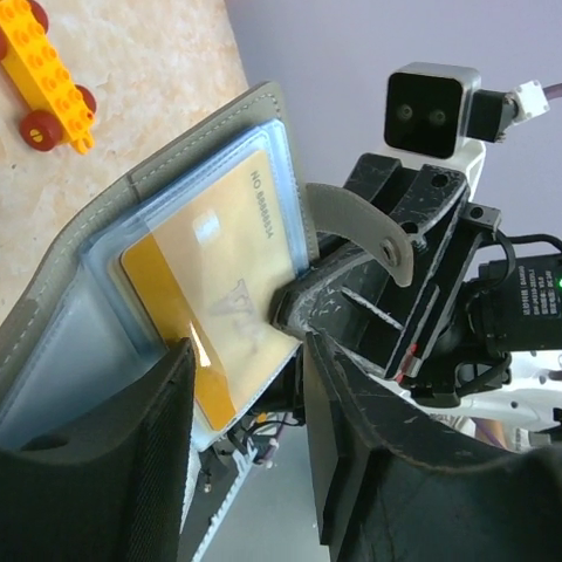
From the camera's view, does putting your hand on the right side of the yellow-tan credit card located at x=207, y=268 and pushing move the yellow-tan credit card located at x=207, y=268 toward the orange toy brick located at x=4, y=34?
yes
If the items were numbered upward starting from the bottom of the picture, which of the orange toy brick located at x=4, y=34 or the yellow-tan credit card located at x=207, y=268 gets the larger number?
the orange toy brick
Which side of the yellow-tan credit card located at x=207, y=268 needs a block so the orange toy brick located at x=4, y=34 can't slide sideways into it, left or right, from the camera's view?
left
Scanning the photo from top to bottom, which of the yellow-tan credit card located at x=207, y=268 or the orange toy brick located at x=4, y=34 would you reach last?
the yellow-tan credit card
